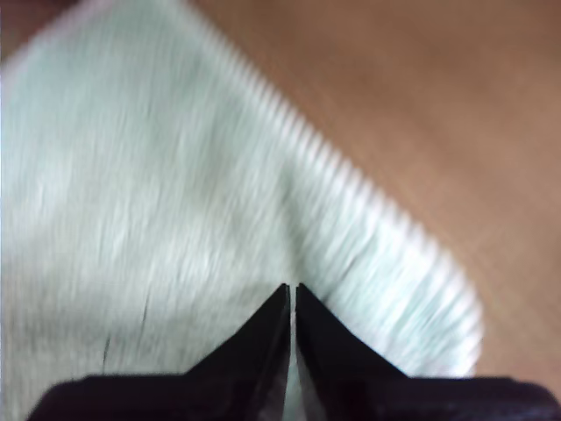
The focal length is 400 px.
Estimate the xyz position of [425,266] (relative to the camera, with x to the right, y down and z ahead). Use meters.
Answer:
(0.048, 0.018, 0.137)

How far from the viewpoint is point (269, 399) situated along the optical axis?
87mm

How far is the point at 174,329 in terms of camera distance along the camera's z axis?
5.98 inches

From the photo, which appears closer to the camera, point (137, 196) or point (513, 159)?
point (513, 159)

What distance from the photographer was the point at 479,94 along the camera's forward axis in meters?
0.156

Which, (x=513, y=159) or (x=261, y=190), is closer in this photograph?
(x=513, y=159)

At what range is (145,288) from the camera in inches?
6.42

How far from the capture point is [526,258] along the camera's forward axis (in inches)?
5.09

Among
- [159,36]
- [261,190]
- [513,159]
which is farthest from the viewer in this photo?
[159,36]

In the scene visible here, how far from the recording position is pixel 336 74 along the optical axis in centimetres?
17.9

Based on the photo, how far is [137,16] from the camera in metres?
0.235

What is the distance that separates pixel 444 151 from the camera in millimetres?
151

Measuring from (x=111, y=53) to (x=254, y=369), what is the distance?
0.213 metres

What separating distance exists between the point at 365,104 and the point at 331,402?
126 millimetres

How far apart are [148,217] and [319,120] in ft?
0.285

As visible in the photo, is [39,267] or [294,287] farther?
[39,267]

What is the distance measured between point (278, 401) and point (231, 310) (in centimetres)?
5.2

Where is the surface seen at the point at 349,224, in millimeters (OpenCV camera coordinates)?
(24, 5, 150)

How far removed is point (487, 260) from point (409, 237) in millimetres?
26

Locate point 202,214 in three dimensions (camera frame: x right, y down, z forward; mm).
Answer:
(-36, 1, 170)

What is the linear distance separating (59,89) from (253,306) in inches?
6.91

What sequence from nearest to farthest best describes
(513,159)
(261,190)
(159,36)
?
(513,159)
(261,190)
(159,36)

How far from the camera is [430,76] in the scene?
165 millimetres
